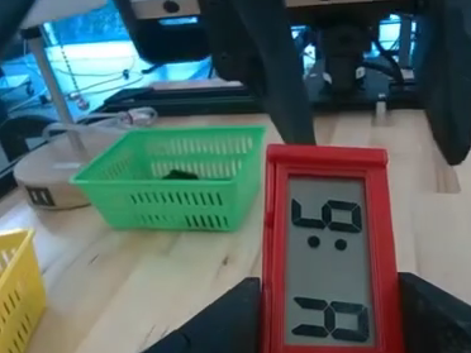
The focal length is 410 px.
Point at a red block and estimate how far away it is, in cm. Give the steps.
Pixel: (332, 262)
Edges: (263, 261), (396, 265)
Apparent size = √((396 − 263)² + (265 − 261)²) = 133 px
Real size ≈ 3.4 cm
Distance = focal length × real size / apparent size = 410 × 3.4 / 133 = 10.5 cm
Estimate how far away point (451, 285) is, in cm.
28.1
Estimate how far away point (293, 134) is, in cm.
12.8
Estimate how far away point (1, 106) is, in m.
3.160
